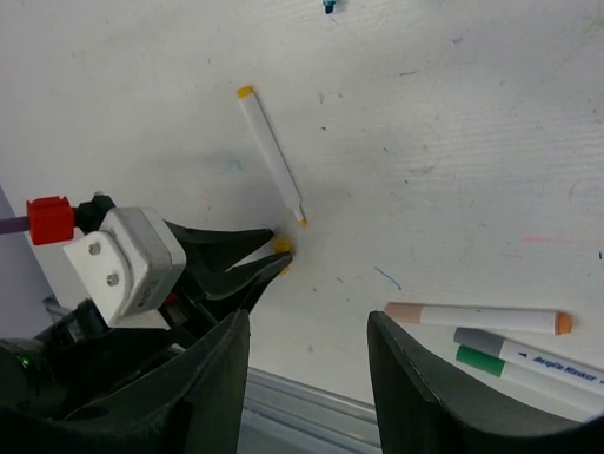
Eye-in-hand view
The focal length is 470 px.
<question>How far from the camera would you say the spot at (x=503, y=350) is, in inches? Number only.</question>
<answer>11.6</answer>
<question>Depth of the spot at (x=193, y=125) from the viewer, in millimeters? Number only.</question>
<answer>390</answer>
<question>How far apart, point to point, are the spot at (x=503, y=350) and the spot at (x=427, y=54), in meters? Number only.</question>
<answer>0.189</answer>
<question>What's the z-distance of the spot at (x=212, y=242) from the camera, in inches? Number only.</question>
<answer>13.1</answer>
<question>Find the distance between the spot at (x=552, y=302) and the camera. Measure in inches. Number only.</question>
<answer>10.6</answer>
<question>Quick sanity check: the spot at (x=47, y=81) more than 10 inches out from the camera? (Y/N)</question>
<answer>Y</answer>
